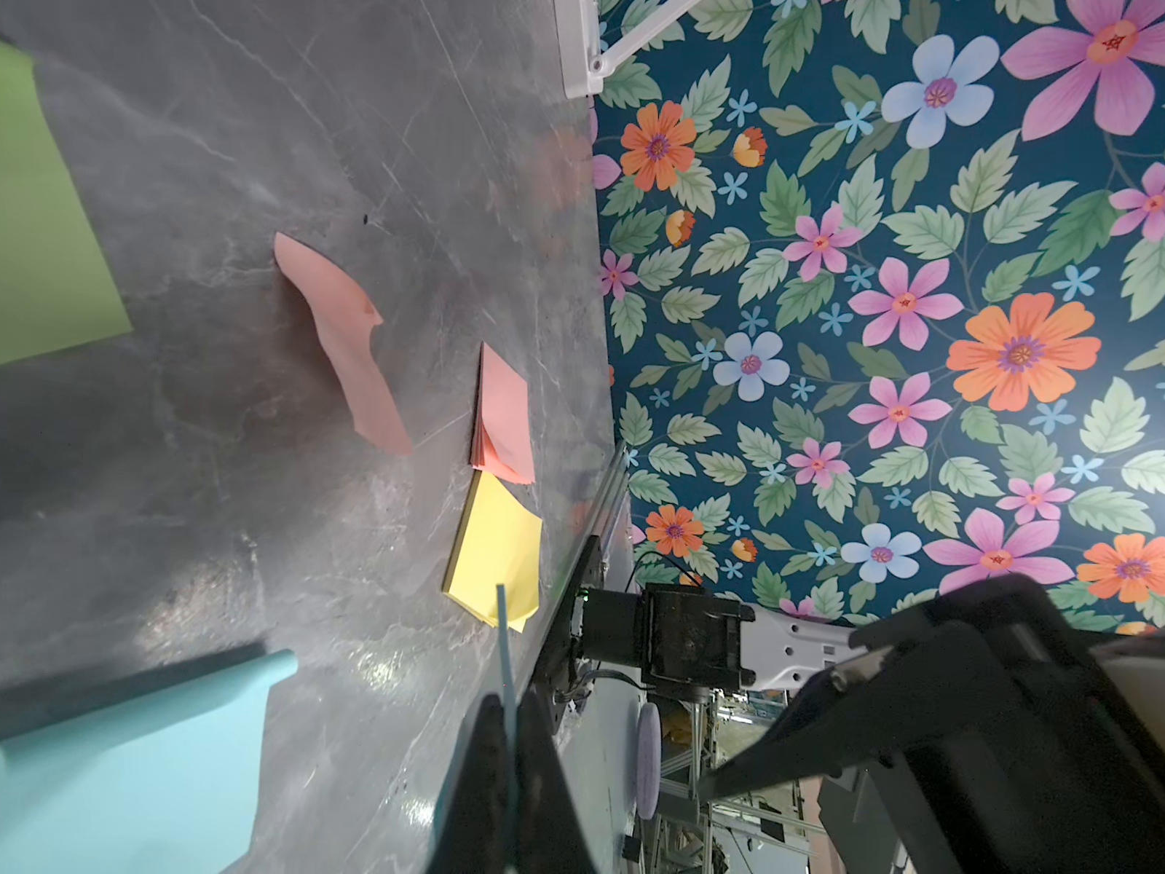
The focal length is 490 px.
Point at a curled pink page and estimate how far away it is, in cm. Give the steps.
Location: (346, 317)
Edges: (310, 249), (406, 454)
Span in the image = √((406 − 310)² + (454 − 249)²) = 226 px
Actual span ≈ 9.4 cm
Depth = focal length × actual span / span in the image = 490 × 9.4 / 226 = 20.4 cm
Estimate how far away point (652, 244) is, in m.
0.644
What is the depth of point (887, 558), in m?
0.699
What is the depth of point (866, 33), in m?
0.498
